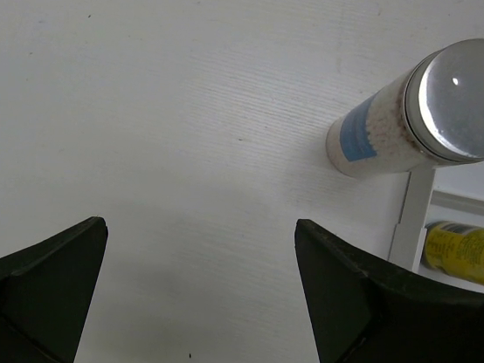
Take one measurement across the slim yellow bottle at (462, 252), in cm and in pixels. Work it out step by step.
Actual size ~ 3.9 cm
Opposite edges: (458, 276), (468, 225)
Size in the image = sqrt((468 - 458)**2 + (276 - 225)**2) = 52 px
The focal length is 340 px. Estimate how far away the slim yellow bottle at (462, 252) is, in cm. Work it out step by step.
Depth = focal length * actual size / size in the image = 340 * 3.9 / 52 = 25.5 cm
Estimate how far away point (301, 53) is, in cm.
30.9
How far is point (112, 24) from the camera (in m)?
0.318
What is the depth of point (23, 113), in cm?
32.1
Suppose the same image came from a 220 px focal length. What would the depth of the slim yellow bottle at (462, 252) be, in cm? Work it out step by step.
Depth = focal length * actual size / size in the image = 220 * 3.9 / 52 = 16.5 cm
